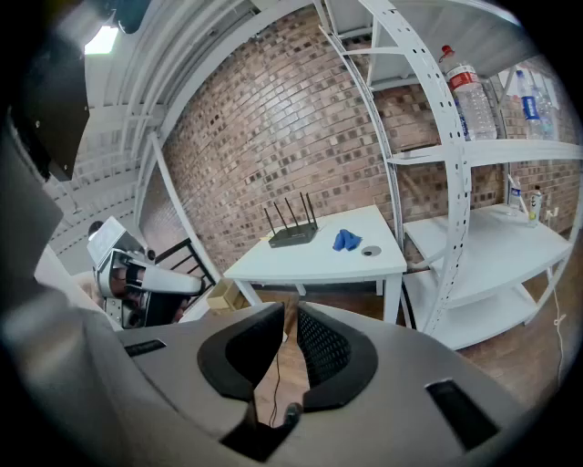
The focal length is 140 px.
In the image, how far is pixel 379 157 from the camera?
69.0 cm

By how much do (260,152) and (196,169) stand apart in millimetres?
921

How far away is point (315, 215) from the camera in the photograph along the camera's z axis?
102.1 centimetres

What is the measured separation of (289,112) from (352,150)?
1.647 ft

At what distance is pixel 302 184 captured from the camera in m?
0.957

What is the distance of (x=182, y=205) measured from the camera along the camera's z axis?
1.730 metres

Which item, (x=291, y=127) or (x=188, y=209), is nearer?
(x=291, y=127)

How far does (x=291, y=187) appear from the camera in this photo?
1.000m

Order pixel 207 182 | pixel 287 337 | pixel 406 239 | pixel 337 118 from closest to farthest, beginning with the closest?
pixel 337 118 → pixel 406 239 → pixel 287 337 → pixel 207 182

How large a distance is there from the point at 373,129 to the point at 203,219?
77.73 inches

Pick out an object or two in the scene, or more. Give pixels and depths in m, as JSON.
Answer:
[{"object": "router", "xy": [293, 235], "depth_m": 0.725}]

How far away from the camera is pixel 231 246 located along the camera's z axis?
1609 millimetres

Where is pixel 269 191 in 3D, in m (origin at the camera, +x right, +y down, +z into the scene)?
(-0.180, -0.329, 1.087)

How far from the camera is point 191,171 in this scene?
135.0 centimetres

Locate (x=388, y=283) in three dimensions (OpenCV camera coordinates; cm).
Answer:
(31.5, 16.5, 37.8)

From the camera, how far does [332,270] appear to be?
0.434 m

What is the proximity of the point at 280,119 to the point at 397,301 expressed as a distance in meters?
1.209

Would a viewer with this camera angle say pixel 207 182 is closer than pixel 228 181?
No
